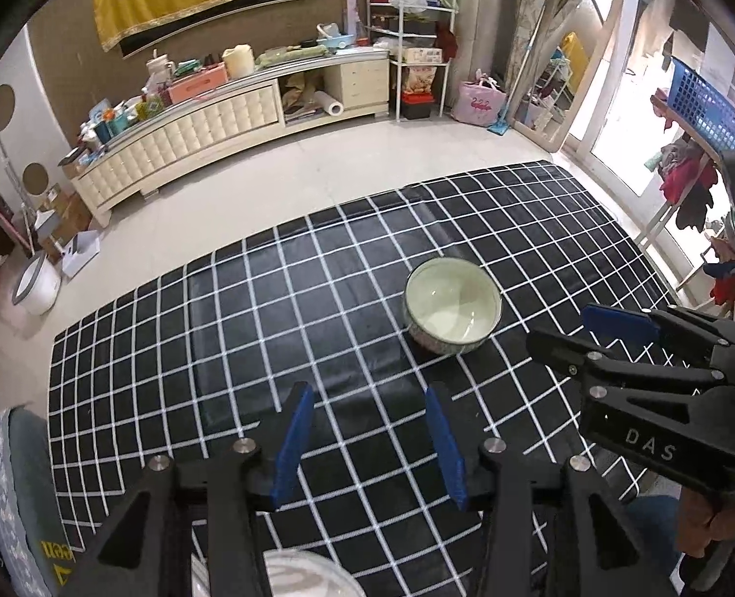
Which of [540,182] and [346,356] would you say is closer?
[346,356]

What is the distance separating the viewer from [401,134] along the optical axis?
1.384m

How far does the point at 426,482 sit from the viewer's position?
24.8 centimetres

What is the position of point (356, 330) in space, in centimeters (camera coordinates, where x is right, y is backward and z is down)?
(-1.3, -33.7, 3.6)

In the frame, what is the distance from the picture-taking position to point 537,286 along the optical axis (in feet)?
1.200

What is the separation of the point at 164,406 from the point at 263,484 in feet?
1.067

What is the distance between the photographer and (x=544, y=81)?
152.4cm

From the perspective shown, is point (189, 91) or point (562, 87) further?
point (562, 87)

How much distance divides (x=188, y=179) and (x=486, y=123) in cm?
168.5

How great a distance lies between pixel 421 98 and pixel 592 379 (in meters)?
1.736

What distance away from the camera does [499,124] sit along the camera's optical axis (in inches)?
57.84

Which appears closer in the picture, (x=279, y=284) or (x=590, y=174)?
(x=279, y=284)

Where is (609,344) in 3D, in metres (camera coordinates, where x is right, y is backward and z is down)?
(0.343, -0.315, 0.061)

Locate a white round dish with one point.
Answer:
[310, 587]

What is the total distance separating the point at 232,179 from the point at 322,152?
44.4cm

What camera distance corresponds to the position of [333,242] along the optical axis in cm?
40.7

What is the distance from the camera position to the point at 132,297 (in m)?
0.367

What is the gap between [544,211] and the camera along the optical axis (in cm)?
44.9
